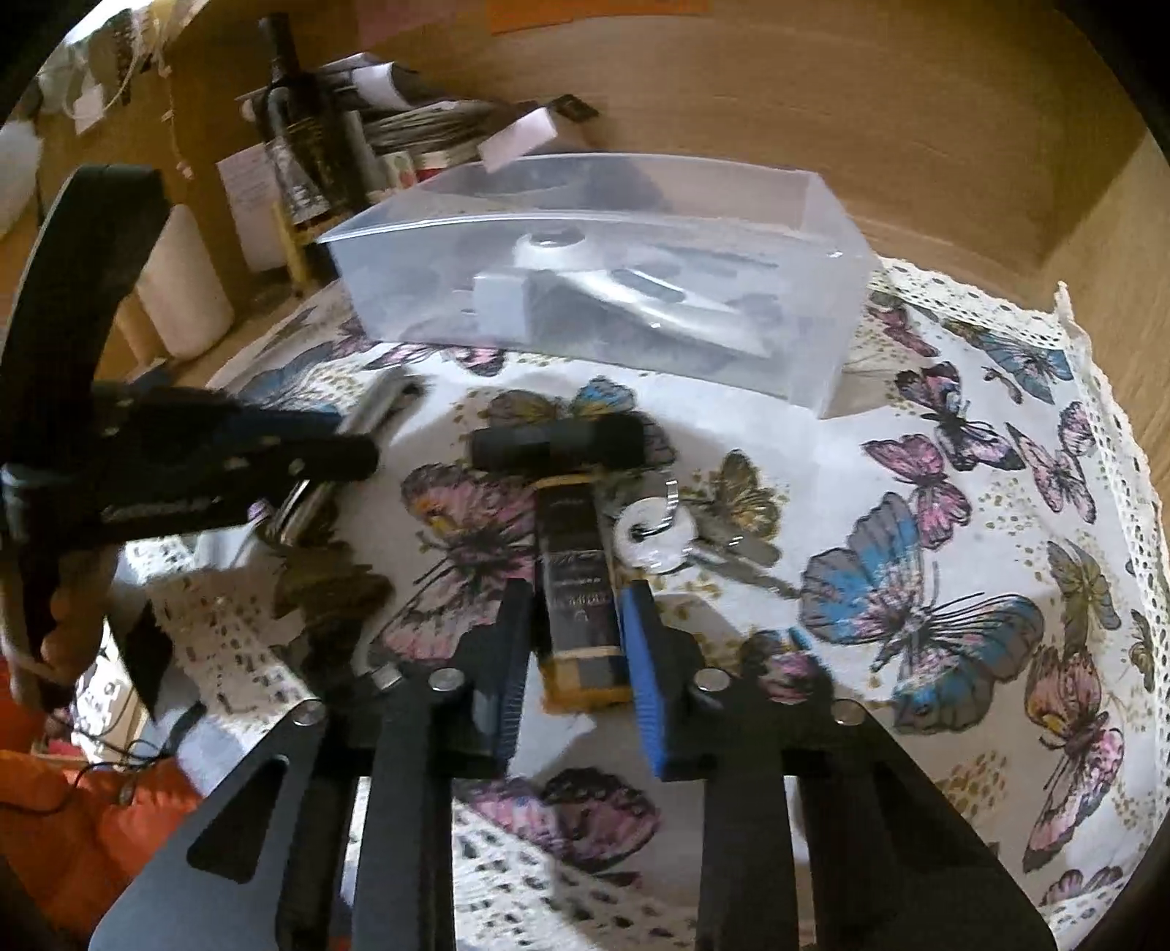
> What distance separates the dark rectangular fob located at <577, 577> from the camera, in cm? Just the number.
12
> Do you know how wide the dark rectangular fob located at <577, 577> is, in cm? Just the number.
2
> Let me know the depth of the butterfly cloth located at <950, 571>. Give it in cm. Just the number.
12
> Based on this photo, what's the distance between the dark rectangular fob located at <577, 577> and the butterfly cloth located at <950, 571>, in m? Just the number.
0.13
